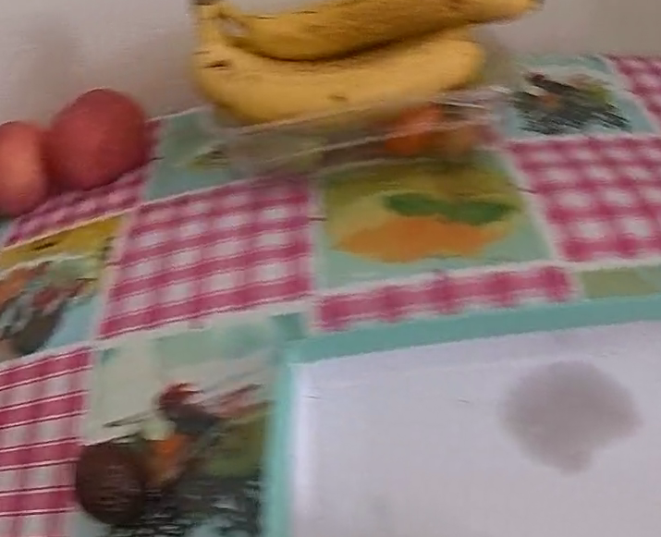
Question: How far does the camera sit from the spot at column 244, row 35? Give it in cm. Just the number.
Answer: 32.4

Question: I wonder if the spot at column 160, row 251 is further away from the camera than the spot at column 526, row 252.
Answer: yes

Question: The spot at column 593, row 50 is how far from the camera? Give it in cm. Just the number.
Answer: 41.7

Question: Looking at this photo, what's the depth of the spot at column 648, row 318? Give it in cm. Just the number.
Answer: 21.0

